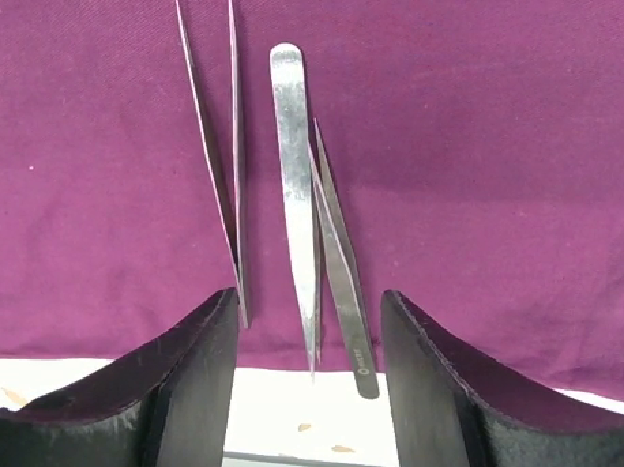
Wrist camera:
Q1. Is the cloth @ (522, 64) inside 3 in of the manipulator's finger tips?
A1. no

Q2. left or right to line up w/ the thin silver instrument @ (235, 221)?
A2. left

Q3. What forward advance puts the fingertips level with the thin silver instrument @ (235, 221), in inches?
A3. around 1.9 in

